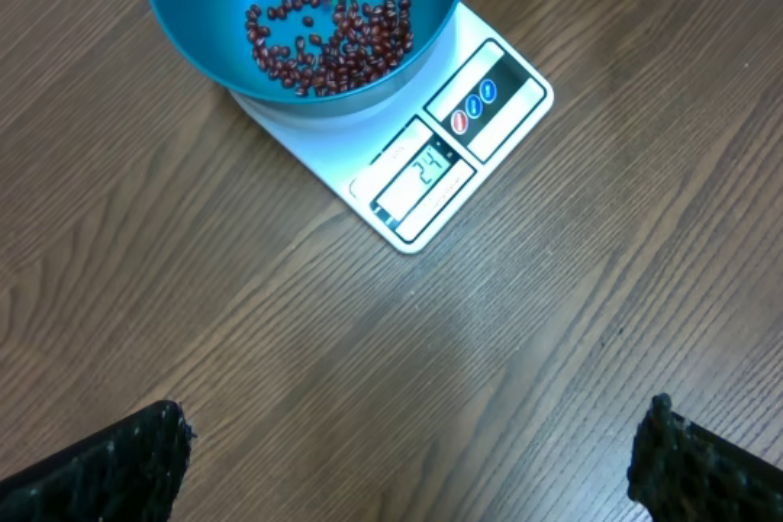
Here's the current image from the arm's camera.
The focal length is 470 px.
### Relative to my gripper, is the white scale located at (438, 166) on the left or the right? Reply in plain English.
From the hand's current position, the white scale located at (438, 166) is to the right.

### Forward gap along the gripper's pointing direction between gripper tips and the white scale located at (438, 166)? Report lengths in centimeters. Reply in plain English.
The fingertips would come level with the white scale located at (438, 166) after a forward move of 23.8 cm.

